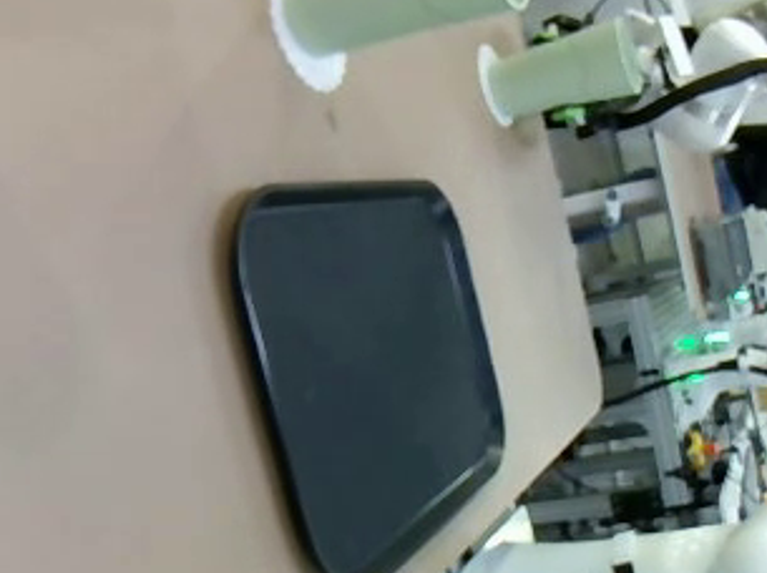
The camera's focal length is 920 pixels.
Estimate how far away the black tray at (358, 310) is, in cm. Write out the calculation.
Physical size ~ 26.3 cm
Edges: (329, 185), (417, 549)
Size in pixels = sqrt((417 - 329)**2 + (549 - 185)**2) = 374 px
Depth = focal length * physical size / size in pixels = 920 * 26.3 / 374 = 64.7 cm
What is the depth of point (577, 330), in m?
1.15
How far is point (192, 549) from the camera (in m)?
0.45
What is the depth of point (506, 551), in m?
1.14
